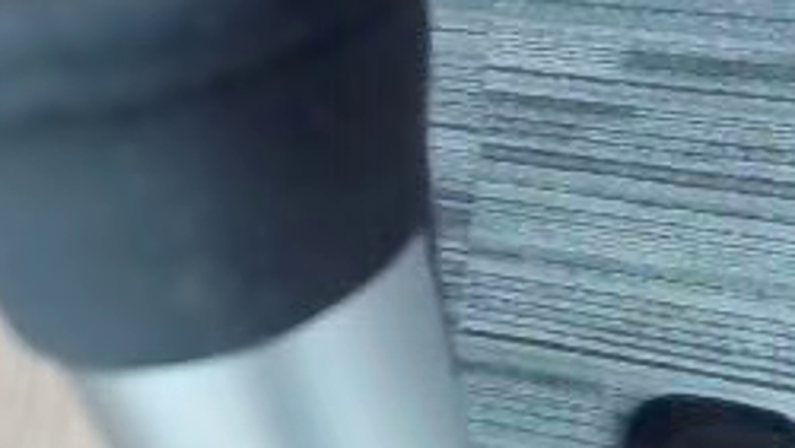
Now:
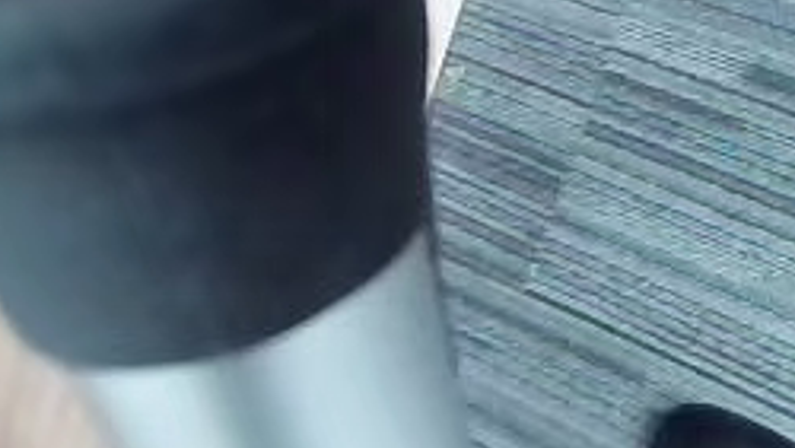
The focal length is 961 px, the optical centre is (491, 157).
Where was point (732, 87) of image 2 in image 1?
[614, 77]
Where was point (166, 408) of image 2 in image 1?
on the gripper
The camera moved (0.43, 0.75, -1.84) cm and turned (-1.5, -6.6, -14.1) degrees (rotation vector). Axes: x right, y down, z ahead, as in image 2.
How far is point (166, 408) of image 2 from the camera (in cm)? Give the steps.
Same point in image 1: it moves with the camera, so can't triangulate
Estimated depth ≈ 6.1 cm
